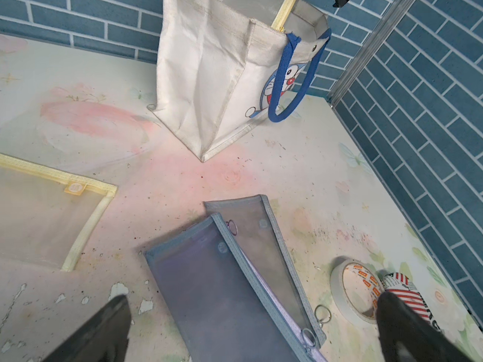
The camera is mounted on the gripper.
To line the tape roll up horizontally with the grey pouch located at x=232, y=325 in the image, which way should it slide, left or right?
Left
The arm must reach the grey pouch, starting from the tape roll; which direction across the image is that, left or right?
Left
